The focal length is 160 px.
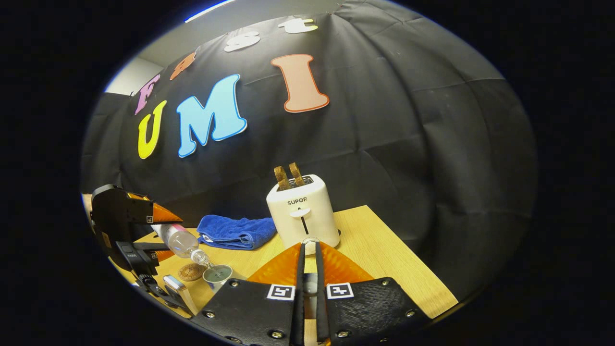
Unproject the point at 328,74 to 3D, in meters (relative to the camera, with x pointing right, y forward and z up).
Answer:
(0.080, 0.454, 0.445)

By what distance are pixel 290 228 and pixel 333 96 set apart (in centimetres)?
49.3

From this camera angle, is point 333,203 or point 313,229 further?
point 333,203

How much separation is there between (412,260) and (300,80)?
0.66 meters

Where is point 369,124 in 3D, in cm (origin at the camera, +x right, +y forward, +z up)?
(21.1, 46.2, 20.5)

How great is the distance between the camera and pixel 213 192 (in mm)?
508

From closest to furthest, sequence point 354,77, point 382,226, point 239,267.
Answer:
point 239,267 < point 382,226 < point 354,77

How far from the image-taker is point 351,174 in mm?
507

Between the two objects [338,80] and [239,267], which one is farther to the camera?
[338,80]

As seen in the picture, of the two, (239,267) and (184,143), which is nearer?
(239,267)

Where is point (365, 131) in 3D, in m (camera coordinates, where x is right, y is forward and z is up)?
(0.196, 0.470, 0.174)

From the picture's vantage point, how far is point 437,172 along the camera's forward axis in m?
0.38

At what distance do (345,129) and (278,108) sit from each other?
9.54 inches

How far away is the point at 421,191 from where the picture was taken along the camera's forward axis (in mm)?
444

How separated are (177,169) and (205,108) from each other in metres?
0.31

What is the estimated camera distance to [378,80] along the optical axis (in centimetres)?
42.4

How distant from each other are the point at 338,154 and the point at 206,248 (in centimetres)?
56.5

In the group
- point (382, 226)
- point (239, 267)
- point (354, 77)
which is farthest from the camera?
point (354, 77)

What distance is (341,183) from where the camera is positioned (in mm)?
514

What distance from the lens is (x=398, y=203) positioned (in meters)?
0.48

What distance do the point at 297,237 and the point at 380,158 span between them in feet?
1.28

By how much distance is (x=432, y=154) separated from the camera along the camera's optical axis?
1.269 feet

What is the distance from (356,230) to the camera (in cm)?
35.3
